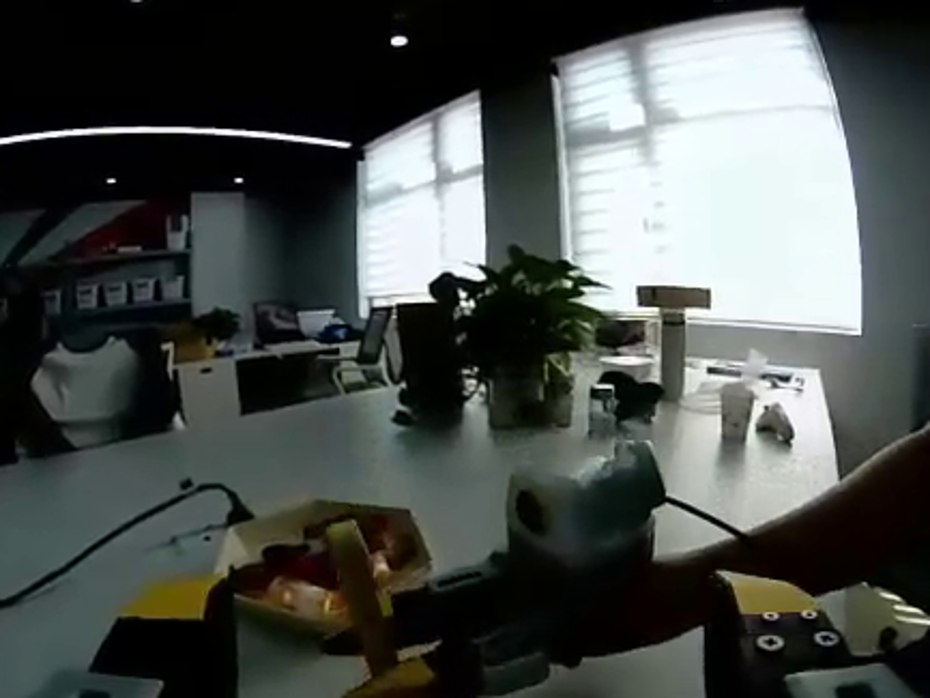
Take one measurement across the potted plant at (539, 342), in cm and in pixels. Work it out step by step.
True size: about 34.1 cm
Opposite edges: (505, 266), (570, 410)
Apparent size = sqrt((570 - 505)^2 + (410 - 266)^2) = 158 px
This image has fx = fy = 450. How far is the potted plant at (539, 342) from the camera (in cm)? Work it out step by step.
Depth = focal length * true size / apparent size = 450 * 34.1 / 158 = 97.1 cm
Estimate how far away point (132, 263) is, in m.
3.595
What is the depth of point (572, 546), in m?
0.204
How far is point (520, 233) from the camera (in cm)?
276.6
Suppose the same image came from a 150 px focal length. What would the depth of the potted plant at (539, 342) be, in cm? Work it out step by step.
Depth = focal length * true size / apparent size = 150 * 34.1 / 158 = 32.4 cm
